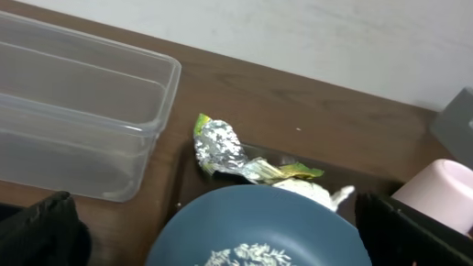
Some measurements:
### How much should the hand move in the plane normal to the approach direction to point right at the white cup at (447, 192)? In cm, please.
Right 23.2 centimetres, down 13.7 centimetres.

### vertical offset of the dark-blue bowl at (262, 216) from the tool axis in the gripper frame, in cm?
Down 13.5 centimetres.

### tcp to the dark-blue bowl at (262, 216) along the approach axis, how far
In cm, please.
~12.2 centimetres.

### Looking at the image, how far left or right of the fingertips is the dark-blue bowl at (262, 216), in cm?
Right 4.3 centimetres.

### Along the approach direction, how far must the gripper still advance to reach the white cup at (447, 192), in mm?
~153 millimetres.

